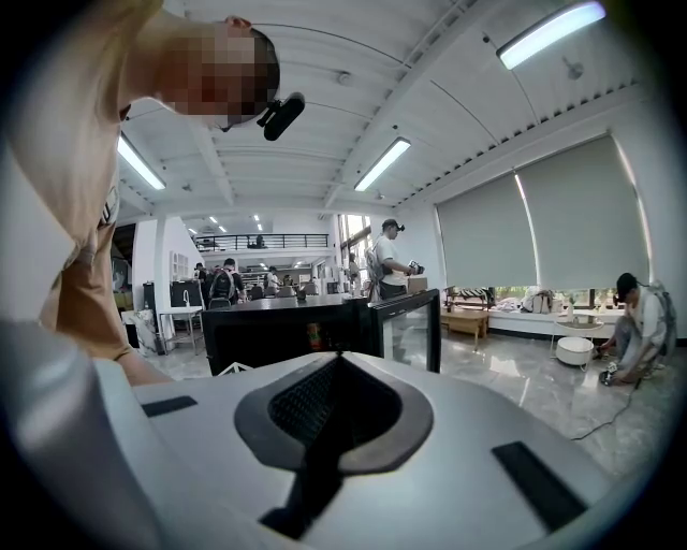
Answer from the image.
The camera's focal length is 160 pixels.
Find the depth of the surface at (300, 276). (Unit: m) About 4.374 m.
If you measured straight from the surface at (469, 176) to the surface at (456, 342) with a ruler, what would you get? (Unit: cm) About 298.7 cm.
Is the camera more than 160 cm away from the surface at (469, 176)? Yep.
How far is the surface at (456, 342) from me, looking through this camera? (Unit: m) About 2.153 m.
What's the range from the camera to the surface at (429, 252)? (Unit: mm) About 3434 mm.
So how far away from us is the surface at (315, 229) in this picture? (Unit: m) About 4.317 m.
